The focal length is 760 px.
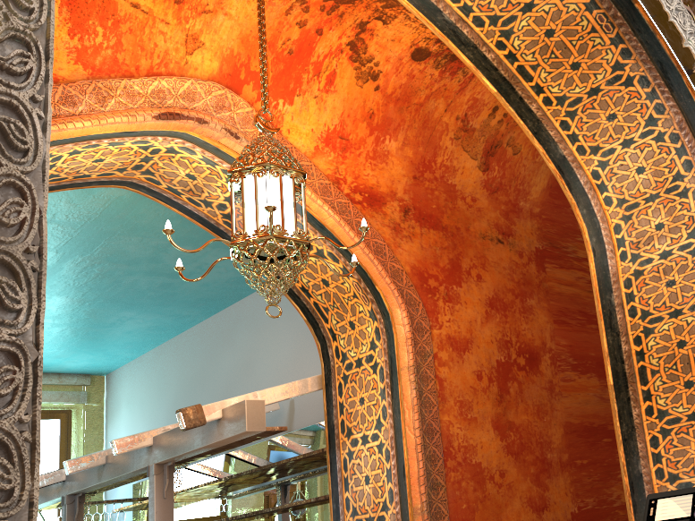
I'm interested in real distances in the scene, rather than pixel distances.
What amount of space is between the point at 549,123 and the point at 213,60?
8.36ft

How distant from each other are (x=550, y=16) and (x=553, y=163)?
1.02 meters

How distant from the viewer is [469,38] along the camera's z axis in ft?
15.3

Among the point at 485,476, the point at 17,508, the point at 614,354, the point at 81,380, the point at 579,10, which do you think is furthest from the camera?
the point at 81,380

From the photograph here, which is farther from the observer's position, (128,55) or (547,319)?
(547,319)

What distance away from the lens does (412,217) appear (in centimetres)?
708

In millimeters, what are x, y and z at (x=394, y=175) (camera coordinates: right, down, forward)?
(416, -758, 7056)

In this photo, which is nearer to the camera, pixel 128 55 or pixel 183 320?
pixel 128 55

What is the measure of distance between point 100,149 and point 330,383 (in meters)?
2.71

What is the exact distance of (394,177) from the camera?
7051mm

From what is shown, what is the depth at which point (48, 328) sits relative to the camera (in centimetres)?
1064

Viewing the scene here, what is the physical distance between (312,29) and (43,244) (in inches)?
190

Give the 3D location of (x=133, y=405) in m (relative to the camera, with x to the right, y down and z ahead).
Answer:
(-2.96, 2.13, 12.25)

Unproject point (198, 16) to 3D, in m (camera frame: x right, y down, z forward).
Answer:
(-1.00, -1.67, 5.88)

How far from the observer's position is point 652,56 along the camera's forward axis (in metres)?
4.21

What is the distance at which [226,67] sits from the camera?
6103 millimetres

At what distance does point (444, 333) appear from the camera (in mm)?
6857

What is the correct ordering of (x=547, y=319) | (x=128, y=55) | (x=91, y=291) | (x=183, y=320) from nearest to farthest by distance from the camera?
(x=128, y=55) < (x=547, y=319) < (x=91, y=291) < (x=183, y=320)

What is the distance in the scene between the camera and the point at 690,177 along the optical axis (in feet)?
14.4

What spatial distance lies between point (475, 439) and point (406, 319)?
1.26 m

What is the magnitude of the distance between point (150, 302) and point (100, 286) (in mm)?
764

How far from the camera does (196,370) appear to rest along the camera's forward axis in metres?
10.8

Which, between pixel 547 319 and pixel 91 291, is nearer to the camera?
pixel 547 319
